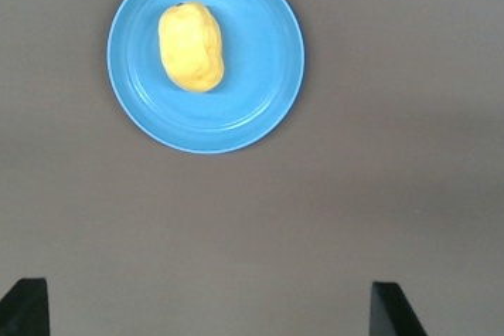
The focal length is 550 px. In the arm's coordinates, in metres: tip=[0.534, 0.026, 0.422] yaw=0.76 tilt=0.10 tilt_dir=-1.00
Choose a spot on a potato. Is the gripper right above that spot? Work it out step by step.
Potato: at (191, 48)
Where the gripper would land: (243, 68)
Gap right in the image: about -0.049 m
Gap up in the image: about 0.026 m
Image right, in the arm's axes = (cos(yaw), sin(yaw)) = (cos(0.76), sin(0.76)) = (0.725, 0.689)
Image up, in the arm's axes = (-sin(yaw), cos(yaw)) = (-0.689, 0.725)
Move = gap right * image right + gap up * image up = -0.049 * (0.725, 0.689) + 0.026 * (-0.689, 0.725) = (-0.053, -0.015) m
Target = tip + move = (0.534, 0.026) + (-0.053, -0.015) = (0.481, 0.011) m
Length of the move = sqrt((-0.053)^2 + (-0.015)^2) = 0.055 m
Lined up (within 0.02 m)? 0.055 >= 0.02, so no
